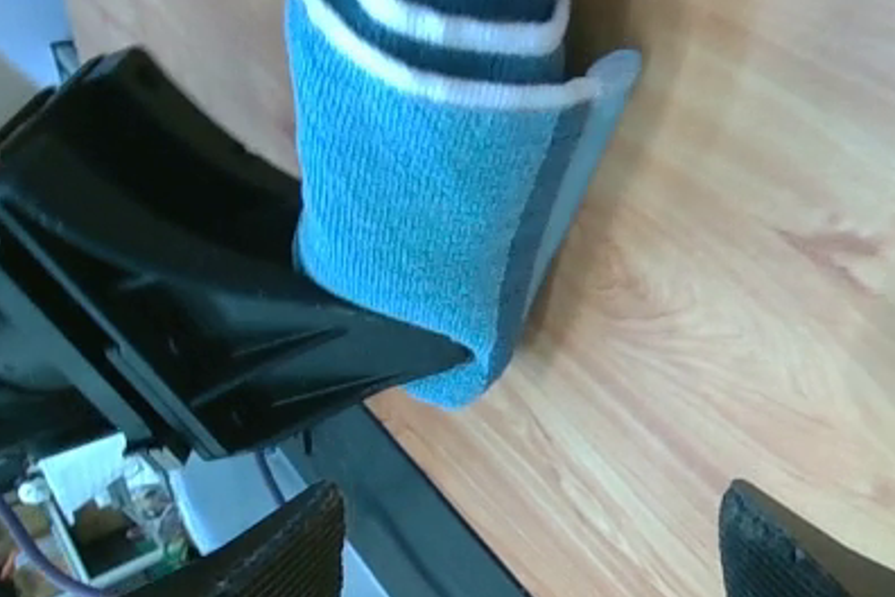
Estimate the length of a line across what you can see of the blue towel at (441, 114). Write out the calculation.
Real size ≈ 7.0 cm
Edges: (291, 62), (594, 167)
Apparent size = √((594 − 291)² + (167 − 62)²) = 321 px
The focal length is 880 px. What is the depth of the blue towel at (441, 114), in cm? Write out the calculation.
Depth = focal length × real size ÷ apparent size = 880 × 7.0 ÷ 321 = 19.2 cm
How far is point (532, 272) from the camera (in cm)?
23.0
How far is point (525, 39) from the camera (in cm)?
17.2
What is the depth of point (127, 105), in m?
0.239
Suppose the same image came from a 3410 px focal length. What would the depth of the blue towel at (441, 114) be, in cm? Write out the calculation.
Depth = focal length × real size ÷ apparent size = 3410 × 7.0 ÷ 321 = 74.4 cm
